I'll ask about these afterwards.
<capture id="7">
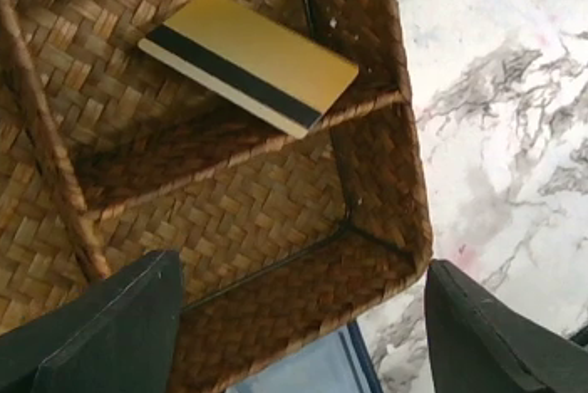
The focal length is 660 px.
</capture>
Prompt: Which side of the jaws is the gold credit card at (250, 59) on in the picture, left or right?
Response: left

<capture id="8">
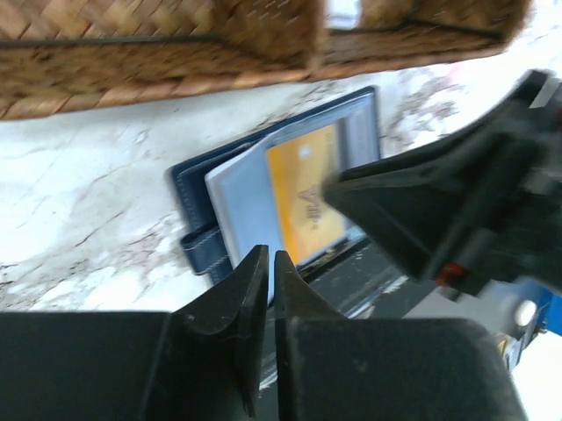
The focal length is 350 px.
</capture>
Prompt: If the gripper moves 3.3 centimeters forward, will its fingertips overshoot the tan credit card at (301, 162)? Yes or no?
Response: no

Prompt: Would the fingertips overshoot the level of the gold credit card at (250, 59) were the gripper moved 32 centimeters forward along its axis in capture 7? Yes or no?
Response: yes

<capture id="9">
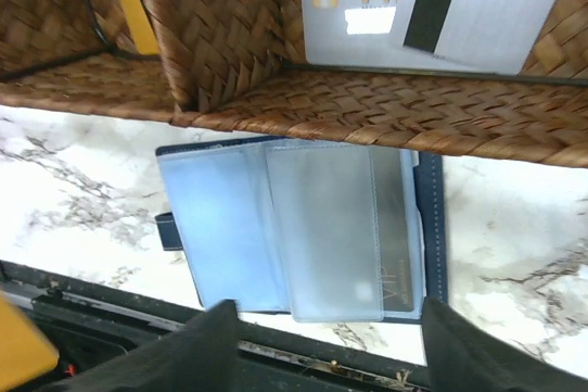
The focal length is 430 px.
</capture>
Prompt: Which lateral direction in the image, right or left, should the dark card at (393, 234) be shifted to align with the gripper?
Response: left

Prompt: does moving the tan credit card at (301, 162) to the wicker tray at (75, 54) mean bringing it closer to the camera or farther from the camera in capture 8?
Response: closer

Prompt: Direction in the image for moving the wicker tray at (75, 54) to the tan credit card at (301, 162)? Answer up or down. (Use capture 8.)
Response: down

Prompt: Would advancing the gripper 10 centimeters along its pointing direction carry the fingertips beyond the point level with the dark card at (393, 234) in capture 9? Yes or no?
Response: yes

